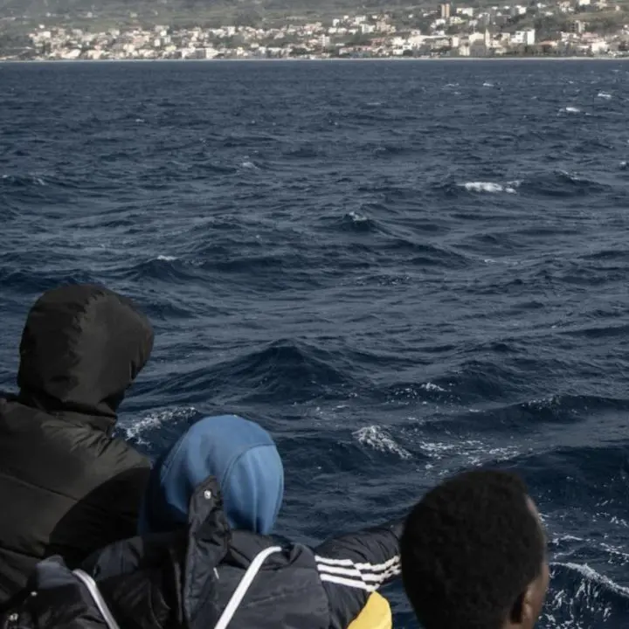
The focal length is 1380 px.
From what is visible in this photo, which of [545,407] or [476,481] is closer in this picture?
[476,481]

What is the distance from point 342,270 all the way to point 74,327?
17.3 metres

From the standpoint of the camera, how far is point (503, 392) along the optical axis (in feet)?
44.9

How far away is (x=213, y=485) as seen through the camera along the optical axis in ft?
9.68

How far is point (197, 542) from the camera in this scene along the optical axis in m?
2.88

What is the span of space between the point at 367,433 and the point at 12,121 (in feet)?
170

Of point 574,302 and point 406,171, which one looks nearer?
point 574,302

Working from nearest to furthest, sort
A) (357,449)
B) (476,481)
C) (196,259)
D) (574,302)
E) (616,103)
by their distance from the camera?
(476,481) → (357,449) → (574,302) → (196,259) → (616,103)

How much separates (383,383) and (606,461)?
3048 mm

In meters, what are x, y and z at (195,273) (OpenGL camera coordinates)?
(-1.80, 0.61, -20.77)

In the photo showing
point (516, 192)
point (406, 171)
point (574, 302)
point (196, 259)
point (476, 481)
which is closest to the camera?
point (476, 481)

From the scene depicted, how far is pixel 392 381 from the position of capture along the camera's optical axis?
14039 mm

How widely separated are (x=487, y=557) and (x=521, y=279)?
57.3ft

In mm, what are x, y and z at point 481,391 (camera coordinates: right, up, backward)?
(1667, -770, -13711)

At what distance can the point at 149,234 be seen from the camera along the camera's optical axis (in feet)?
82.0

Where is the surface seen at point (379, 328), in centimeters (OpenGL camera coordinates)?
(79, -16, -1662)

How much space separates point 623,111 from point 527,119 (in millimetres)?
8315

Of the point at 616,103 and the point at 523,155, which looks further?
the point at 616,103

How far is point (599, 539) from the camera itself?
9.99 metres

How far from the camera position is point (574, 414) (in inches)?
512

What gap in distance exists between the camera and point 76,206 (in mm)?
29359

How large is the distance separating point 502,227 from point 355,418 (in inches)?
509

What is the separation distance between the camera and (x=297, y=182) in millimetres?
34281
